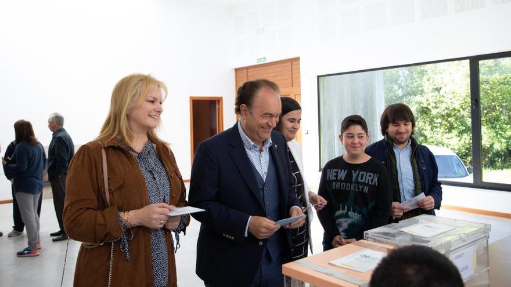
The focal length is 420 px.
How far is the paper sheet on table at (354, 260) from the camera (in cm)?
148.7
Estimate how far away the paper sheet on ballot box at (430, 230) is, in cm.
179.1
